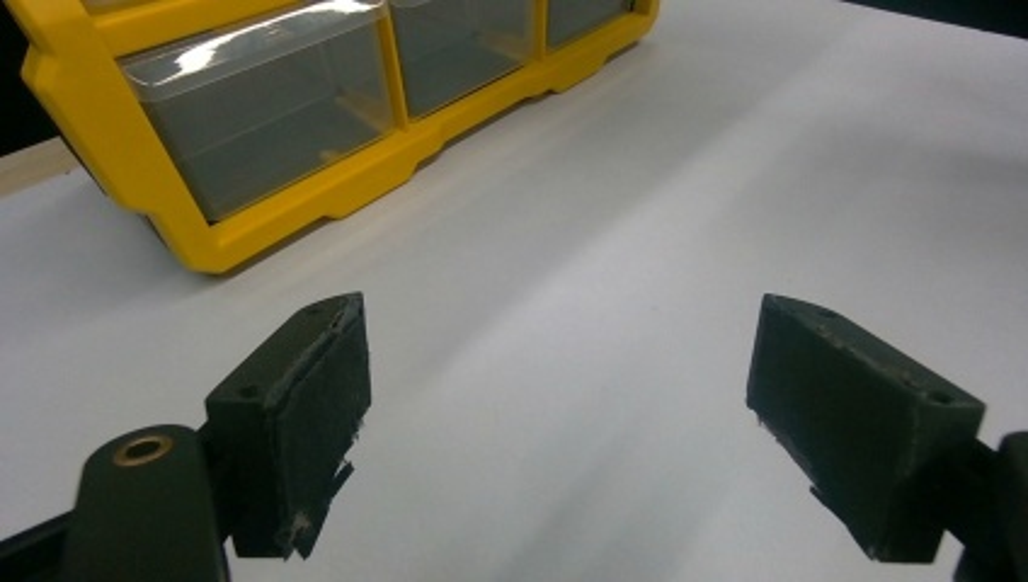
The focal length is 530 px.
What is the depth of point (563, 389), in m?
0.225
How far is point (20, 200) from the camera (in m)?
0.306
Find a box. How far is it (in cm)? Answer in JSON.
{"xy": [263, 90], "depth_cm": 23.6}
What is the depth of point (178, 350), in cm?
23.8
